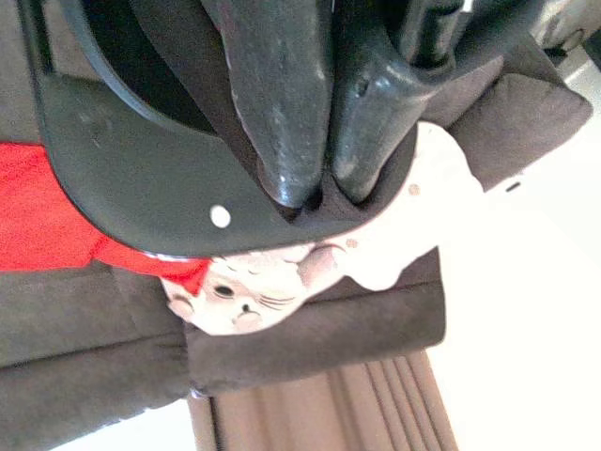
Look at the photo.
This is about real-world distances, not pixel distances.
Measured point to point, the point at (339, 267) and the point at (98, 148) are 0.62 m apart.
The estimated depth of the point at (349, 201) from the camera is 0.08 m.
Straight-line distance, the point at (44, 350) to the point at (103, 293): 0.18 m.
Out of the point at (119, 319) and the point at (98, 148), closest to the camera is the point at (98, 148).
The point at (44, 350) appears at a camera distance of 0.83 m.
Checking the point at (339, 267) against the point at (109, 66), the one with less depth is the point at (109, 66).
